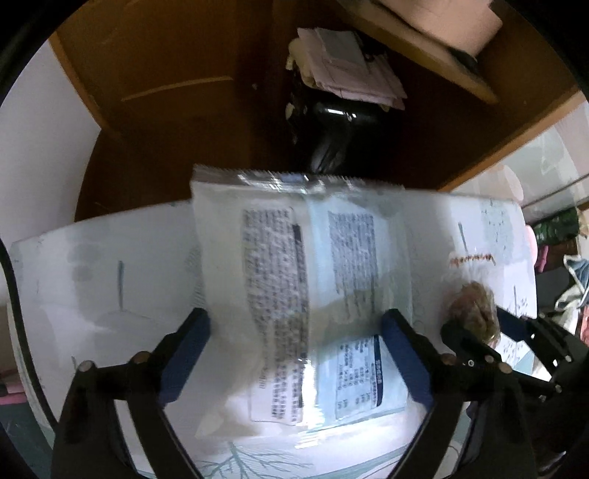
### Camera distance of the large flat packet near (302, 302)? Use a full sentence.
By my estimate, the large flat packet near (302, 302) is 4 inches from the camera.

### Depth to pixel (283, 444), please. Use a full sentence.
Pixel (283, 444) is at a depth of 4 inches.

### Please tell me the depth of pixel (253, 123) as seen from the camera. Use a full sentence.
The distance from the camera to pixel (253, 123) is 36 inches.

### Determine whether pixel (339, 257) is positioned at a distance of less than 10 inches from the camera.
Yes

### Camera distance of pixel (292, 303)? Use a full sentence.
The distance from the camera to pixel (292, 303) is 4 inches.

### What's the depth of pixel (228, 341) in this frame? Use a full sentence.
Measured from the camera, pixel (228, 341) is 4 inches away.

### Quick one: pixel (437, 163) or pixel (295, 113), which is farther out from the camera? Use a full sentence.
Checking pixel (295, 113) against pixel (437, 163), the farther from the camera turns out to be pixel (295, 113).

